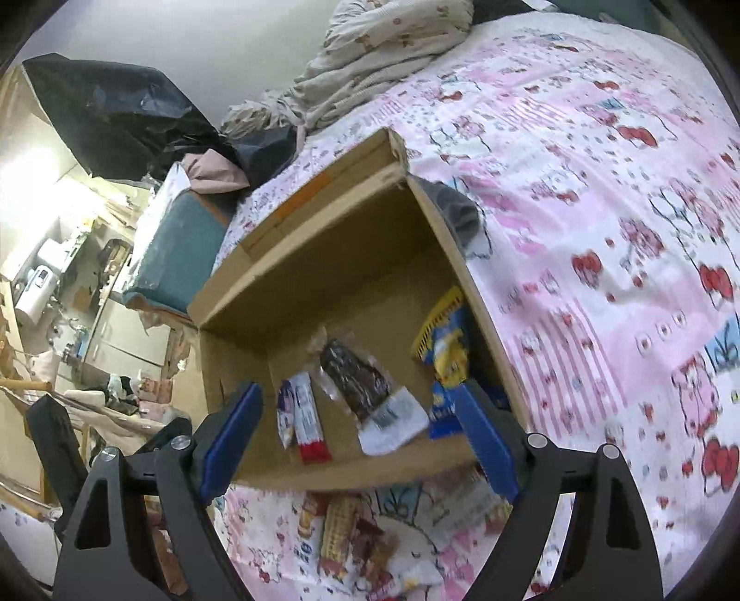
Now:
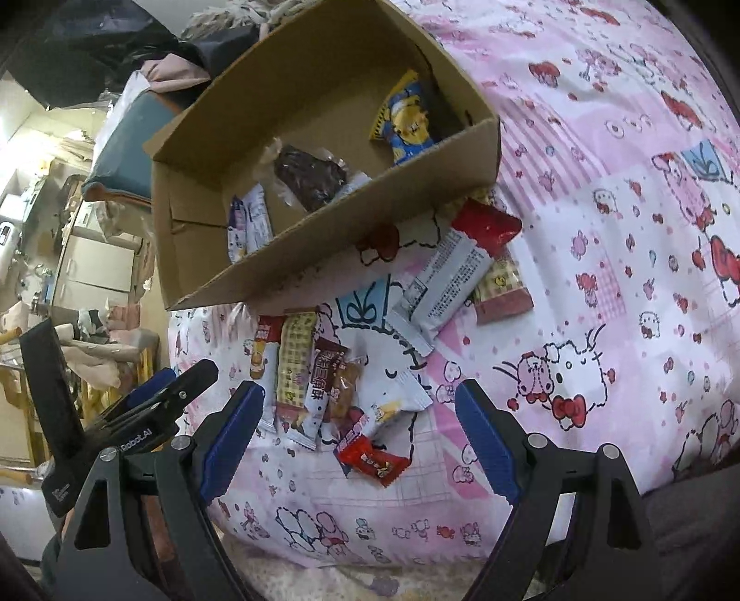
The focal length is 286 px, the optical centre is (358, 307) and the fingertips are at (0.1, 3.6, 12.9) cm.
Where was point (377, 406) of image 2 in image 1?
[402, 576]
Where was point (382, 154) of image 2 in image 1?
[423, 370]
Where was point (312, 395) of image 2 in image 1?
[352, 562]
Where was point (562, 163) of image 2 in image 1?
[584, 399]
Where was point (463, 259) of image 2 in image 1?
[480, 499]
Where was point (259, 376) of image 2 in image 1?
[307, 537]
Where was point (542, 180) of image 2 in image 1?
[562, 415]
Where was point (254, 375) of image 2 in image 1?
[302, 534]
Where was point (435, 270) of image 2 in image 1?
[457, 500]
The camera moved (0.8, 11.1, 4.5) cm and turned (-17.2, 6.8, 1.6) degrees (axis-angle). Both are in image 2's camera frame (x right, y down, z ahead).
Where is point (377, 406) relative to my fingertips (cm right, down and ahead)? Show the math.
Match in image 1: (402, 576)
Lens distortion: too large to triangulate
Estimated depth ≈ 18.4 cm
Right of the camera ≈ 1.3 cm
Down from the camera ≈ 6.6 cm
From the fingertips = (right, down, depth) − fingertips = (1.3, 6.6, 18.4) − (0.1, 3.6, 12.9) = (1.2, 3.0, 5.5) cm
If I closed now, would that point be between the fingertips? no
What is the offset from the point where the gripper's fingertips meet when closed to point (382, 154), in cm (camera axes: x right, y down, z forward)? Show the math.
Match in image 1: (423, 370)
Lens distortion: too large to triangulate
Estimated depth ≈ 22.0 cm
Right of the camera ≈ 2.0 cm
Down from the camera ≈ -13.2 cm
From the fingertips = (right, down, depth) − fingertips = (2.0, -13.2, 22.0) − (0.1, 3.6, 12.9) = (1.9, -16.8, 9.1) cm
If I closed now, would that point be between the fingertips? no
